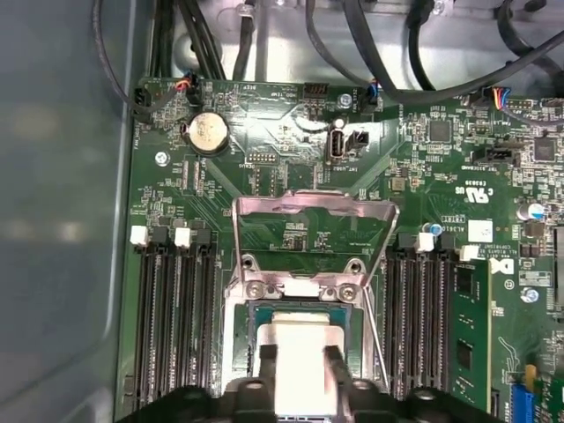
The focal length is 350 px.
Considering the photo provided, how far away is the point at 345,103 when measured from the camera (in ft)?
0.61

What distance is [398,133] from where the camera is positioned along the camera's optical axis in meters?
0.19

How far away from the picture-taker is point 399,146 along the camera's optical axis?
185 mm

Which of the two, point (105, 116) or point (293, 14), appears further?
point (293, 14)

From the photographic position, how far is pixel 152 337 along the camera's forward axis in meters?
0.17

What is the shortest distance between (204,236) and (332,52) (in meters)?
0.13

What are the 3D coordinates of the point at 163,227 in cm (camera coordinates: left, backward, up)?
(5.4, -16.2, -0.6)

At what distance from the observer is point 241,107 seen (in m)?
0.18

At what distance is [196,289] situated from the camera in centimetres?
17.5

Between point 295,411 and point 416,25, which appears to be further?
point 416,25

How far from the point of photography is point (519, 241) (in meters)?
0.18

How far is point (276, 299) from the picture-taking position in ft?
0.57

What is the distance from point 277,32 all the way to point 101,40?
0.10 meters

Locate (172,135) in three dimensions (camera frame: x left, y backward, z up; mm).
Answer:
(56, -182, 42)

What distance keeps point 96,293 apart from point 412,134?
17.5 cm

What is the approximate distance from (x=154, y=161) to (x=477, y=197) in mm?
171

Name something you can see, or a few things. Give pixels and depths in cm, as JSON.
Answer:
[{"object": "green motherboard", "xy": [291, 133], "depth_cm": 18.4}, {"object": "coin battery", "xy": [207, 133], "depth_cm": 17.7}]
